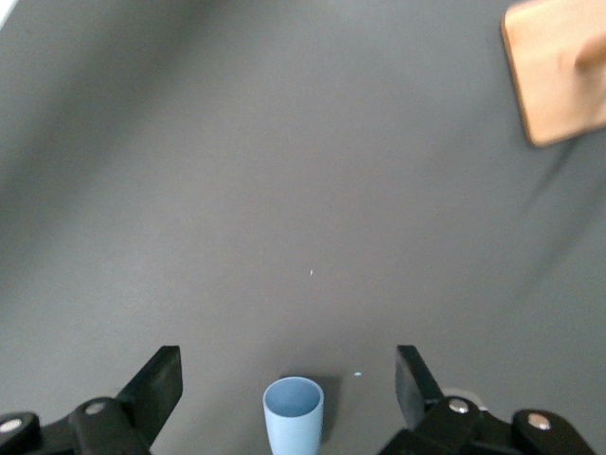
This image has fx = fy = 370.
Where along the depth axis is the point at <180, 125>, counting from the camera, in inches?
In this image, the depth of the point at <180, 125> is roughly 18.8 inches.
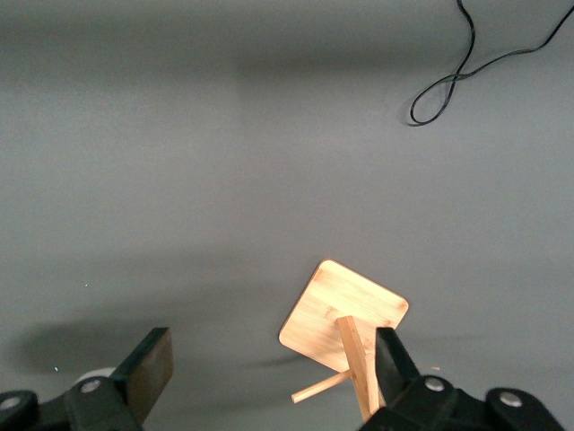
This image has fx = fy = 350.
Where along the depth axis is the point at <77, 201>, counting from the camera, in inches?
In this image, the depth of the point at <77, 201> is roughly 21.4 inches.
